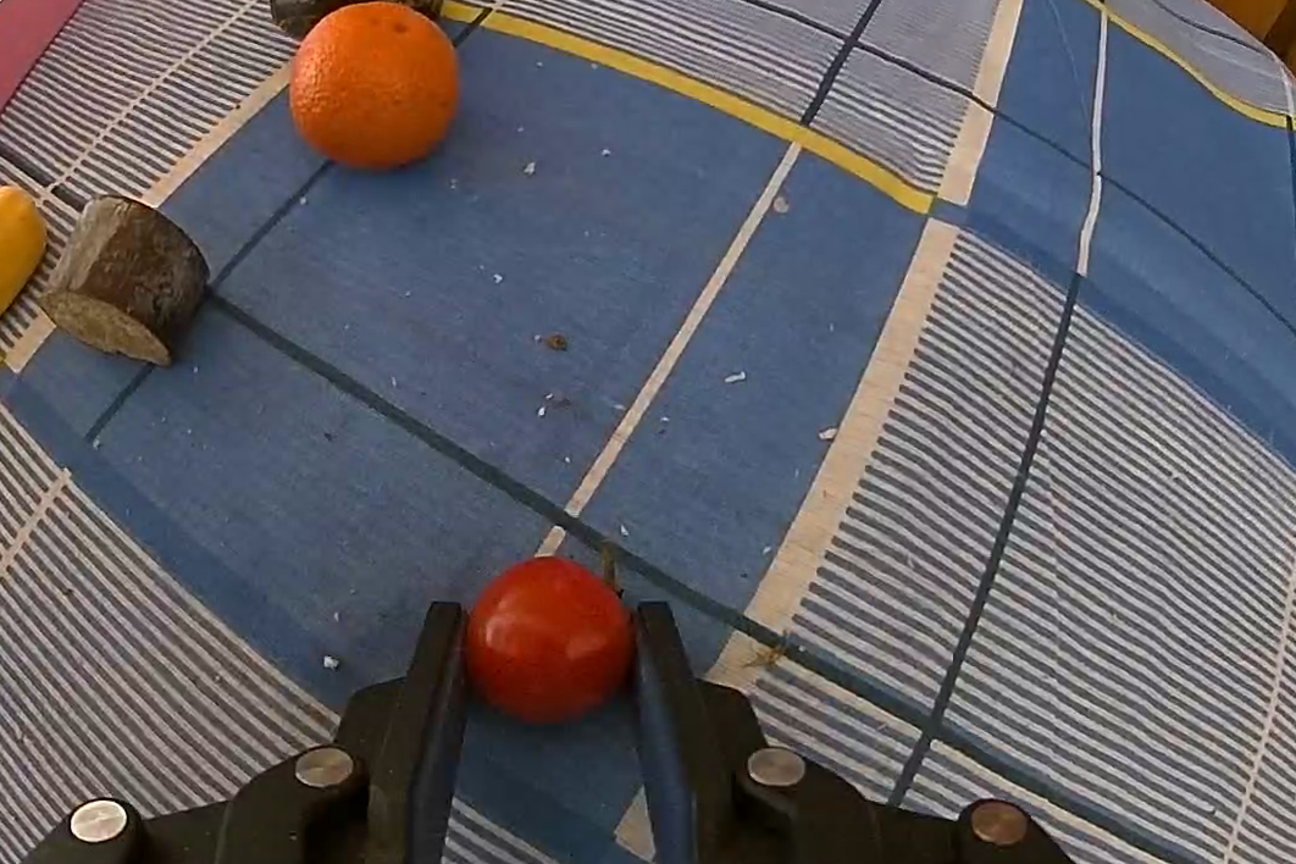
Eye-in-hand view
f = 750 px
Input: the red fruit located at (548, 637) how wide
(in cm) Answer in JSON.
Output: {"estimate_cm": 2.6}
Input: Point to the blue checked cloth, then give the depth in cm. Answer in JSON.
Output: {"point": [991, 256], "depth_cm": 15.3}
